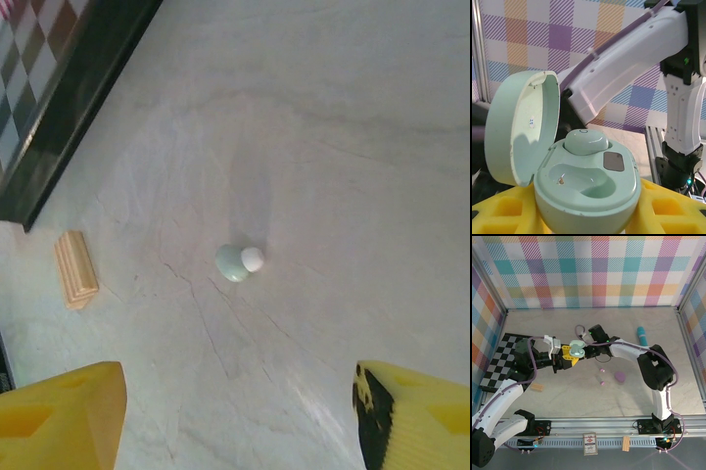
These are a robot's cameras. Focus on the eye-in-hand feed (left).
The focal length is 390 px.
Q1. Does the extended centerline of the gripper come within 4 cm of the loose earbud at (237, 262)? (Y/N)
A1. Y

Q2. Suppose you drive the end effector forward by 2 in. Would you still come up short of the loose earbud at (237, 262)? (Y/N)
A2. Y

